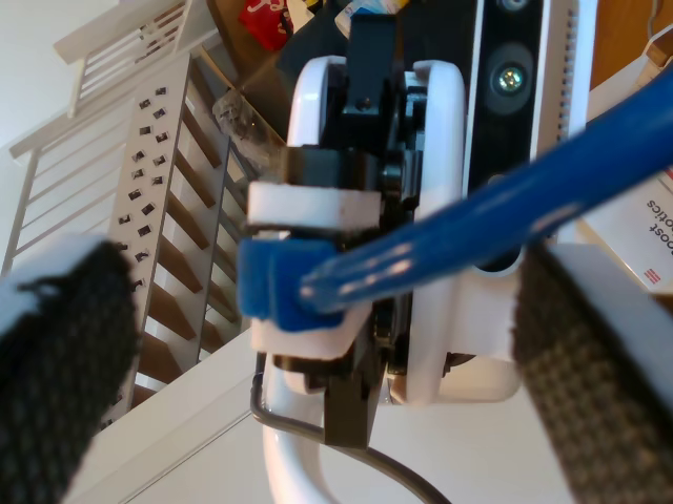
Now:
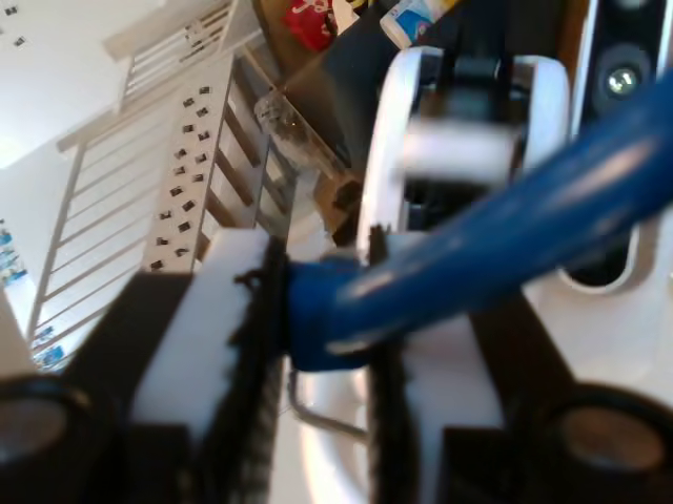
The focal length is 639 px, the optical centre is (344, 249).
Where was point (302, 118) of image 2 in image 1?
[261, 117]
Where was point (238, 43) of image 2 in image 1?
[194, 43]
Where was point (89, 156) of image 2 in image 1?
[44, 162]
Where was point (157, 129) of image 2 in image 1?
[113, 132]
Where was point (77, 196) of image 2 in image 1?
[31, 203]
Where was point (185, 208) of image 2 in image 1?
[145, 212]
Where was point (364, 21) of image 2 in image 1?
[319, 19]
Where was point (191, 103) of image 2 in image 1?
[148, 104]
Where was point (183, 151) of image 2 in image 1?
[141, 154]
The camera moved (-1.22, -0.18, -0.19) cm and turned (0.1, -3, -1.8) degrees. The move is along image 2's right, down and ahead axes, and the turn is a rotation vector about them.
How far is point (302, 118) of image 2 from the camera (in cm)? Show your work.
In image 1: (261, 117)
Lens distortion: small
Without the rotation = (261, 117) rotated by (-0.1, 3, 1.8) degrees = (299, 117)
Shift in x = 299 − 302 = -3 px, too small to triangulate
Estimated depth ≈ 391.1 cm
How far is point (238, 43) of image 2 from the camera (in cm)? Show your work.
In image 1: (194, 43)
Lens distortion: small
Without the rotation = (194, 43) rotated by (-0.1, 3, 1.8) degrees = (235, 42)
Shift in x = 235 − 238 = -3 px, too small to triangulate
Estimated depth ≈ 425.4 cm
